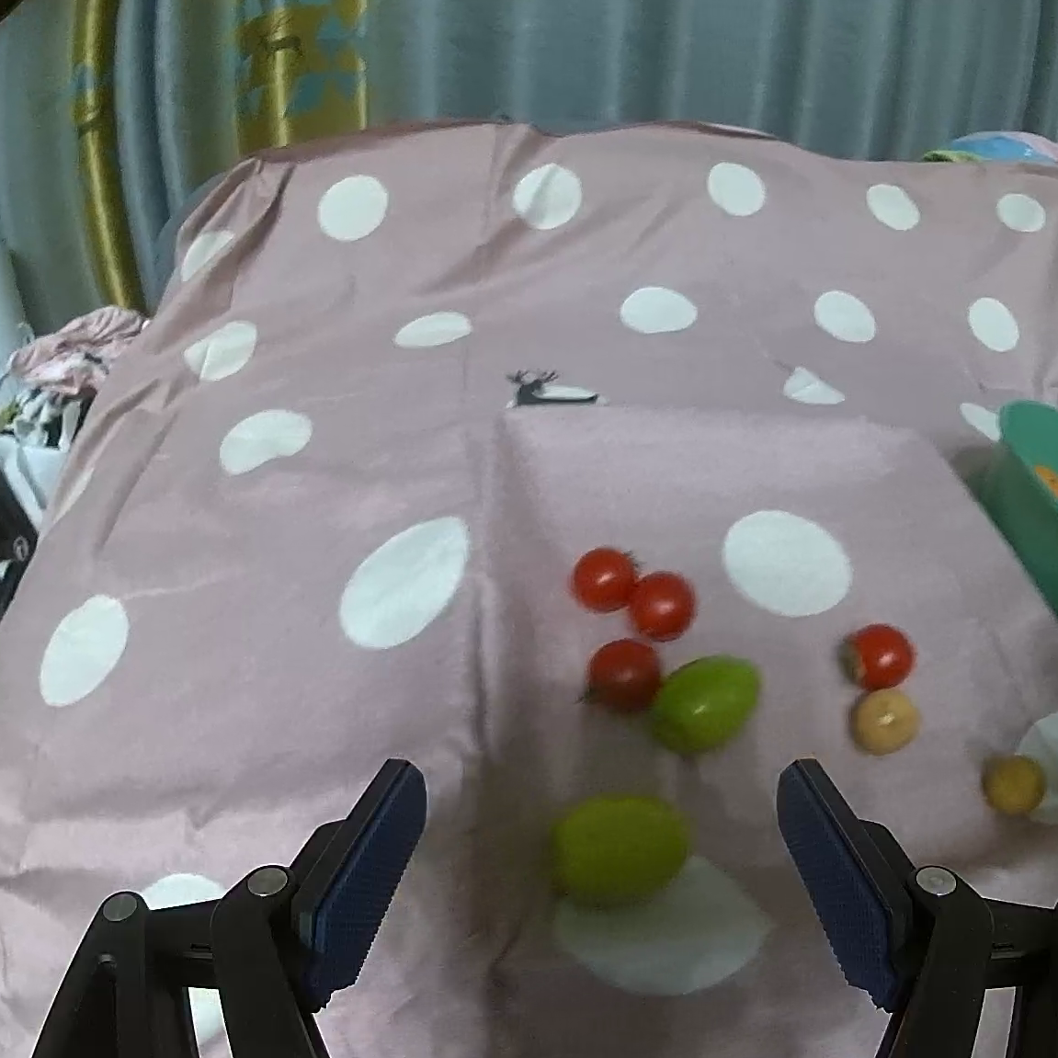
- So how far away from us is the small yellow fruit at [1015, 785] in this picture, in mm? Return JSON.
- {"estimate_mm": 180}
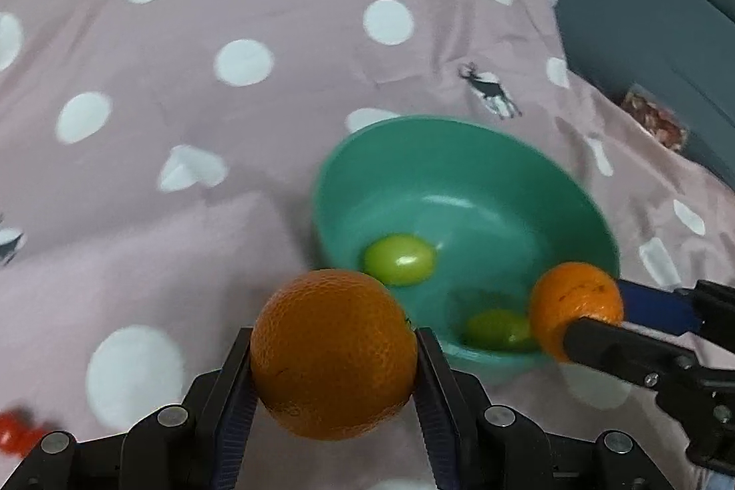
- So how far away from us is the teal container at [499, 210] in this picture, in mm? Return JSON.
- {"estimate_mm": 332}
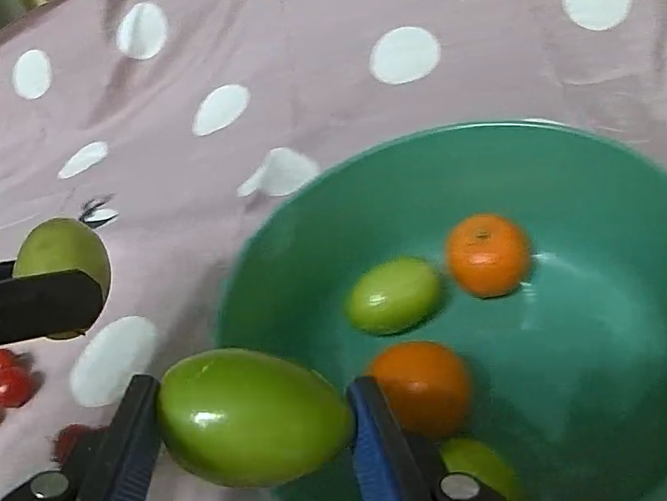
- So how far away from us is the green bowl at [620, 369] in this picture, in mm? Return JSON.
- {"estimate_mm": 181}
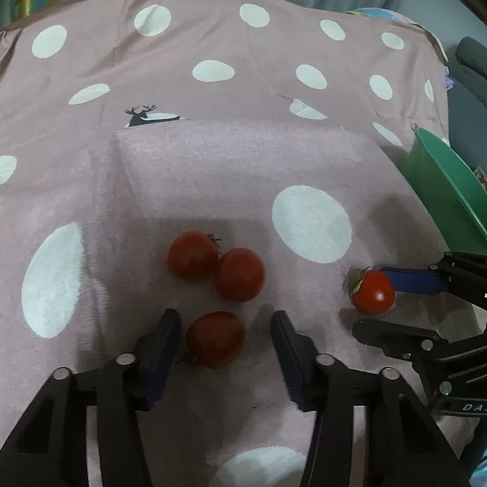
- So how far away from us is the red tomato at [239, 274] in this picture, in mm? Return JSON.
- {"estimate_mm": 119}
